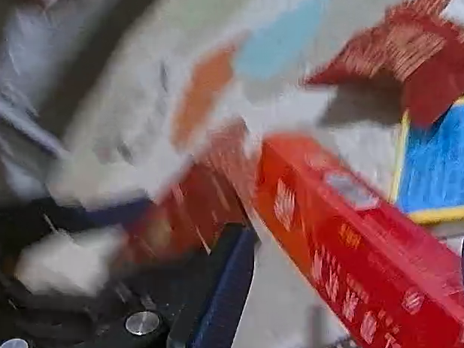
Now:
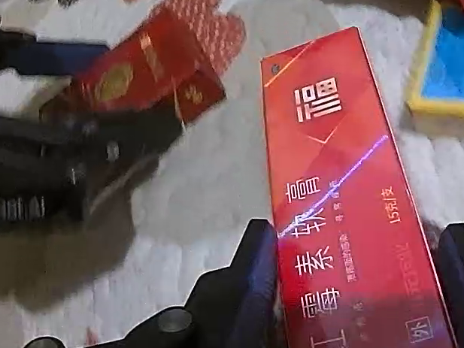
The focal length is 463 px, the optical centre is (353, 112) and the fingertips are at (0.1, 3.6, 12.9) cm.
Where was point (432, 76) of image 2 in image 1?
[403, 191]
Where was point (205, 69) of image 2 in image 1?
[234, 214]
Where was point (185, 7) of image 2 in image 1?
[216, 151]
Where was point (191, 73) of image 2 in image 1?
[212, 223]
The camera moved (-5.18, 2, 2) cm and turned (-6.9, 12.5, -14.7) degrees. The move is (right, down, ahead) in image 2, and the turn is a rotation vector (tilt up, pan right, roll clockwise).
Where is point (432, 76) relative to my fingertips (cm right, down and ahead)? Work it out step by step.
Same point in image 1: (403, 191)
Lens distortion: small
With the camera's turn undone = (403, 191) rotated by (6.9, -12.5, 14.7) degrees = (288, 132)
Disparity in x = 288 - 432 = -144 px
Pixels from centre = 288 - 353 = -65 px
Depth = (focal length × move right - pixels from centre × move ahead) / disparity = (463 × (-5.18) - (-65) × 2) / (-144) = (-2398.34 - (-130)) / (-144) = -2268.34 / (-144) = 15.8 cm
Right of the camera = (x - centre x) × depth / focal length = (432 - 353) × 15.8 / 463 = 2.7 cm
Down from the camera = (y - centre y) × depth / focal length = (76 - 112) × 15.8 / 463 = -1.2 cm
From the fingertips = (right, down, depth) - fingertips = (2.7, -1.2, 15.8) - (0.1, 3.6, 12.9) = (2.6, -4.8, 2.9) cm
Would closing now pinch that exact spot? no
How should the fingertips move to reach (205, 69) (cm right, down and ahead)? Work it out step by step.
Same point in image 1: (234, 214)
Lens distortion: small
With the camera's turn undone = (234, 214) rotated by (6.9, -12.5, 14.7) degrees = (105, 114)
Disparity in x = 105 - 205 = -100 px
Pixels from centre = 105 - 353 = -248 px
Depth = (focal length × move right - pixels from centre × move ahead) / disparity = (463 × (-5.18) - (-248) × 2) / (-100) = (-2398.34 - (-496)) / (-100) = -1902.34 / (-100) = 19.0 cm
Right of the camera ≈ -6.3 cm
Down from the camera ≈ -1.8 cm
From the fingertips = (right, down, depth) - fingertips = (-6.3, -1.8, 19.0) - (0.1, 3.6, 12.9) = (-6.4, -5.4, 6.1) cm
Would closing now pinch that exact spot? no
